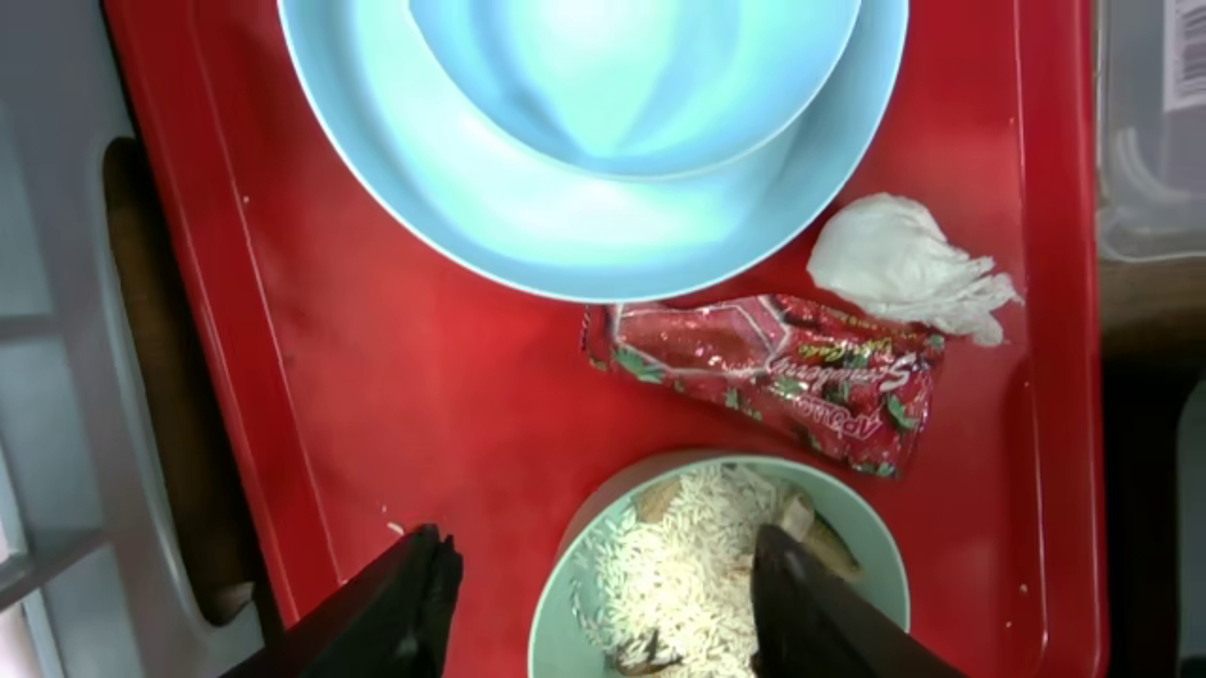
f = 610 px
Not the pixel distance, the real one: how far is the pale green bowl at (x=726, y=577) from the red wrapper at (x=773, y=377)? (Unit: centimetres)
roughly 7.4 cm

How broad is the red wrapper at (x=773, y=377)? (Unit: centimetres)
roughly 4.3 cm

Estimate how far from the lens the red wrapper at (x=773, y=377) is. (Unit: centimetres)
roughly 21.8 cm

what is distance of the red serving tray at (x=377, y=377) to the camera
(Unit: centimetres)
roughly 20.2 cm

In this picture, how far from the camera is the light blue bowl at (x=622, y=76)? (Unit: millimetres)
roughly 194 mm

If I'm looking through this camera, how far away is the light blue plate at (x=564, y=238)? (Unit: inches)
roughly 7.7 in

